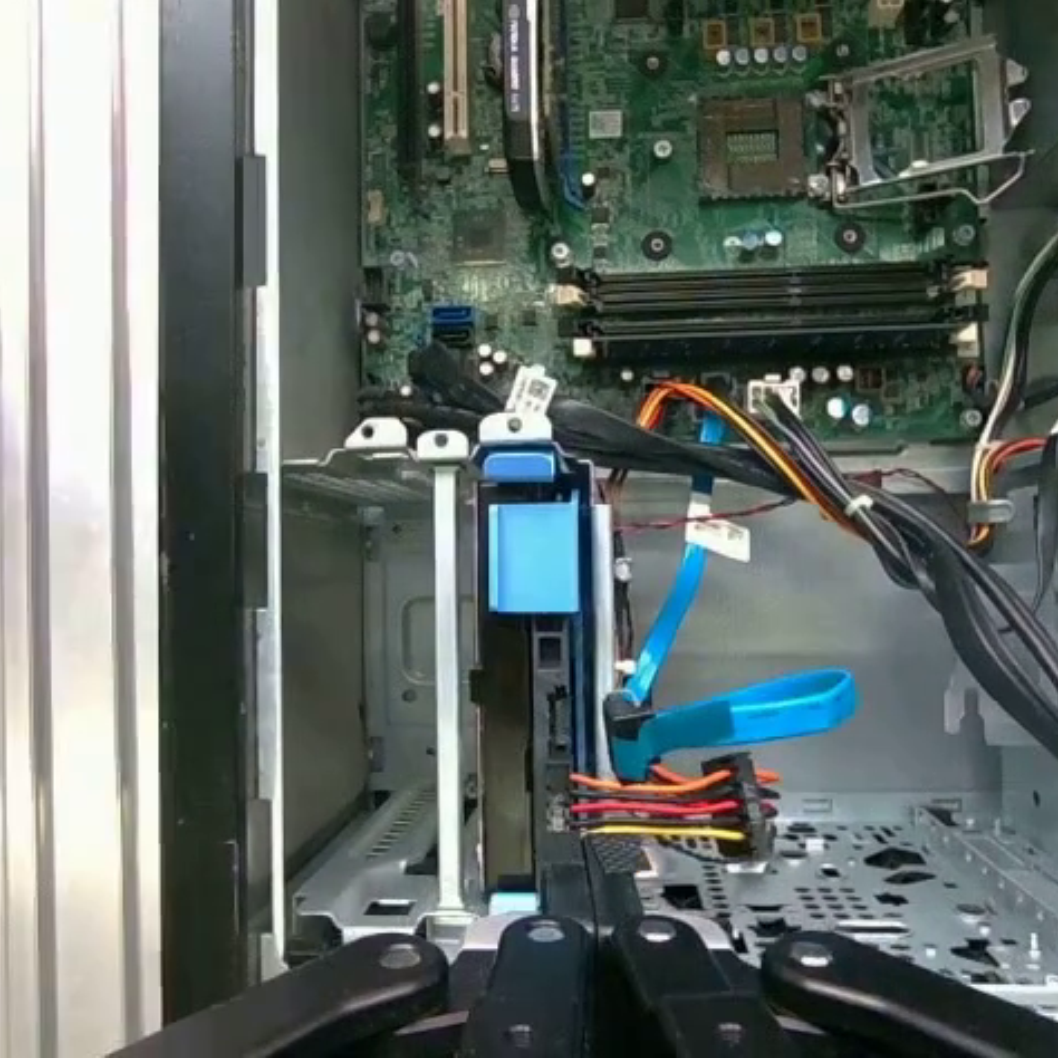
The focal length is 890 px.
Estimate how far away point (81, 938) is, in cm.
38.5
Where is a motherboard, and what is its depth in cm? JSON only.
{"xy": [606, 181], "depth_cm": 35.5}
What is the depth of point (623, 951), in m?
0.113
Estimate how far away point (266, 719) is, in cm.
20.6
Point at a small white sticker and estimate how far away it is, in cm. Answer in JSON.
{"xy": [724, 539], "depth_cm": 30.2}
